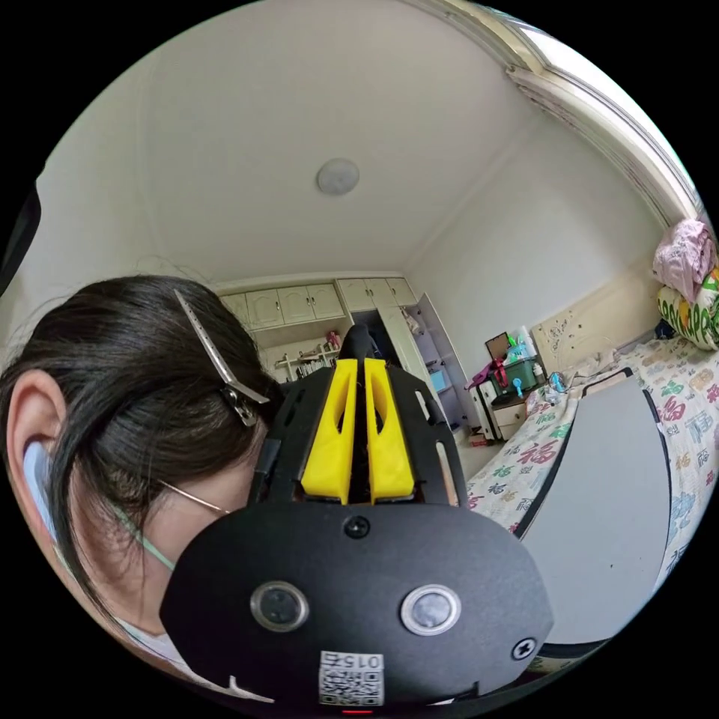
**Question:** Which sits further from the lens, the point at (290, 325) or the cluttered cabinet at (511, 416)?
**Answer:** the point at (290, 325)

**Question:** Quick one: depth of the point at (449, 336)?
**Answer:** 10.8 feet

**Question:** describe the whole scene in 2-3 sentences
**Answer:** It's a bedroom with pale walls, a round ceiling light, and cream cabinets along the far side. A bed with a patterned cover is on the right, with a grey flat panel on top and bundled fabrics near the window. A person with a hair clip is close to the camera on the left, and a black gripper with yellow jaws is in the foreground.

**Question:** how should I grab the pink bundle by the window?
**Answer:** Pinch a fold of the fabric and lift it slowly so it doesn't drag the green patterned bundle under it.

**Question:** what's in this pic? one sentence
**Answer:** A fisheye view of a bedroom with a black and yellow gripper in front, a dark-haired person close by on the left, and a bed on the right.

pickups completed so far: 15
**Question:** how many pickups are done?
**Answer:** 15 pickups

